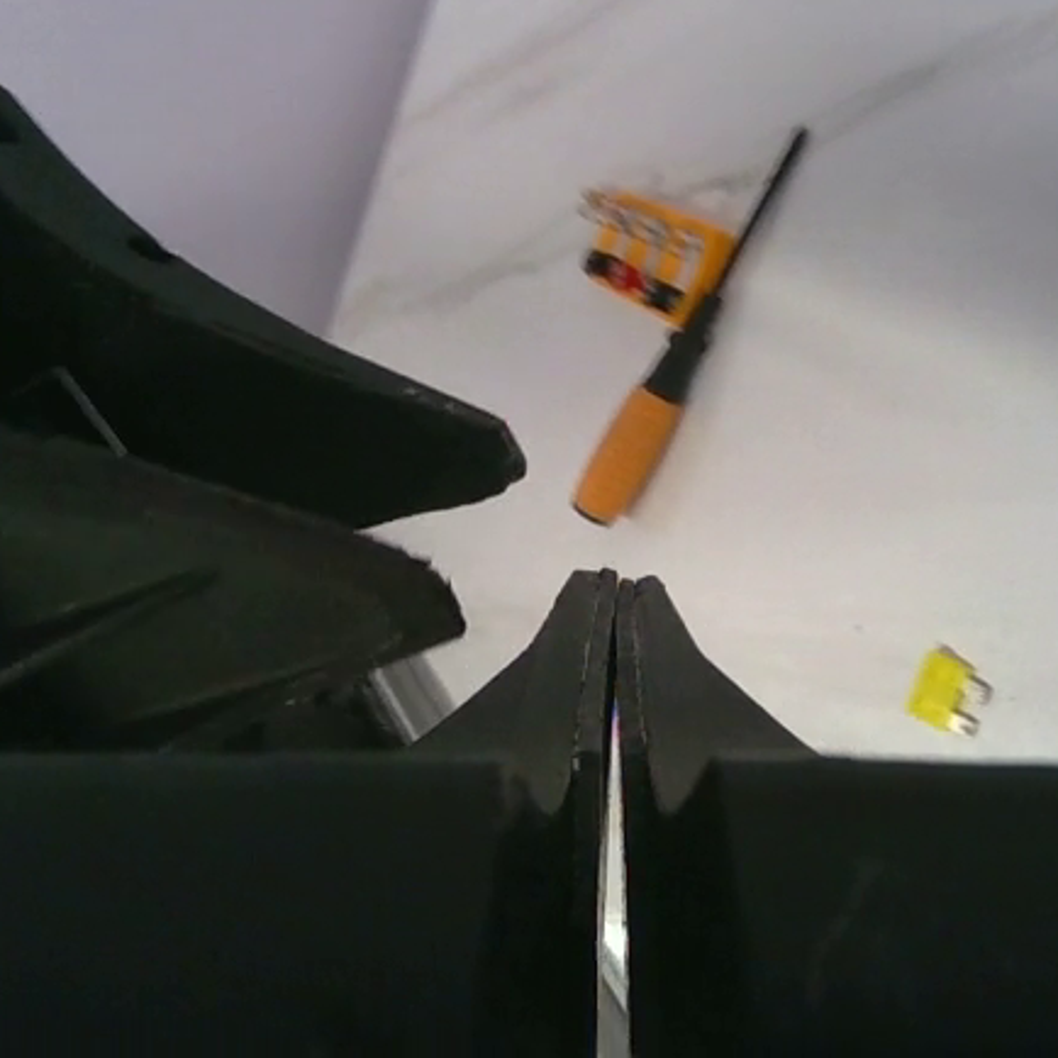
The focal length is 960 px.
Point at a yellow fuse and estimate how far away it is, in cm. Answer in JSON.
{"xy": [949, 686], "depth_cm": 25.8}
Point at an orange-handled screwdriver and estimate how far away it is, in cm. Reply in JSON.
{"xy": [630, 454], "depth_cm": 35.9}
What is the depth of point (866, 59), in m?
0.319
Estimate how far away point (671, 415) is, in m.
0.358
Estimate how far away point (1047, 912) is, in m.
0.030
